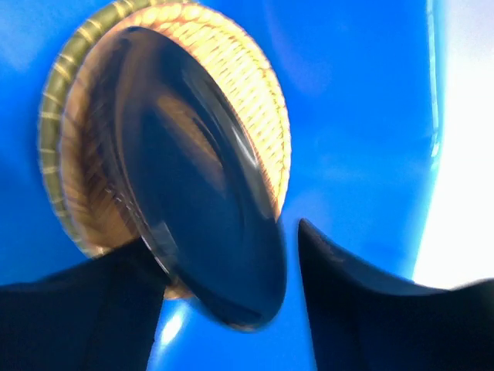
**Question:** Looking at the gripper, is the tan plate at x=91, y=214 off to its left or its right?
A. right
B. left
**Answer:** B.

